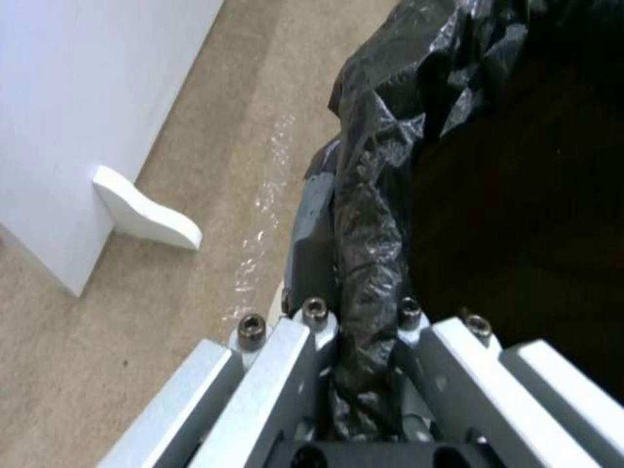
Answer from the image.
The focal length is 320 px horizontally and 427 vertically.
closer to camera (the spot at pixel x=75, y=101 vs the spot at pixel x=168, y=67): The spot at pixel x=75, y=101
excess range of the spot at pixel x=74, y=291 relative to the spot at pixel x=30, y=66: 11.9 cm
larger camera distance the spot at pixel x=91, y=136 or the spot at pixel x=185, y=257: The spot at pixel x=185, y=257
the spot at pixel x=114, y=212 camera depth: 49.6 cm
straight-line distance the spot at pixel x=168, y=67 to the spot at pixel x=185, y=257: 28.1 cm
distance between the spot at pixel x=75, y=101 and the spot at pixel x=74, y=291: 19.9 cm
